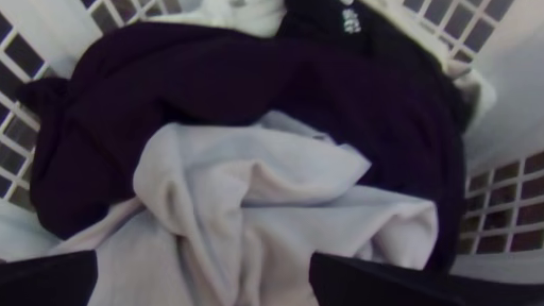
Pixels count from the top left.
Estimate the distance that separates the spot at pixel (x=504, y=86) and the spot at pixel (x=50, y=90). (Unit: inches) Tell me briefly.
About 13.7 inches apart.
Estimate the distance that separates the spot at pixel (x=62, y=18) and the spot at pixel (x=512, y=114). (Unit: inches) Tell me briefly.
About 13.6 inches apart.
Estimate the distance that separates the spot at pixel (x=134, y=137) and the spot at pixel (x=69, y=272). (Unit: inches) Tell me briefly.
About 4.6 inches apart.
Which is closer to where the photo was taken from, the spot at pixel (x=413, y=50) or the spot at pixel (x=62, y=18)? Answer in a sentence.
Pretty sure it's the spot at pixel (x=62, y=18).
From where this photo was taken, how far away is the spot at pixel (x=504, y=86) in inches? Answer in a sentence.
Its depth is about 10.5 inches.
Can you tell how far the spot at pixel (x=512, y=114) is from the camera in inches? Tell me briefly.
Maybe 10.1 inches.
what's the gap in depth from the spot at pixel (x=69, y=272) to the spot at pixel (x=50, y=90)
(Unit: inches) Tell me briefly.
Around 4.8 inches, I think.
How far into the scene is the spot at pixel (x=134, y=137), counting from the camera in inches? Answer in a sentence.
It's 7.4 inches away.
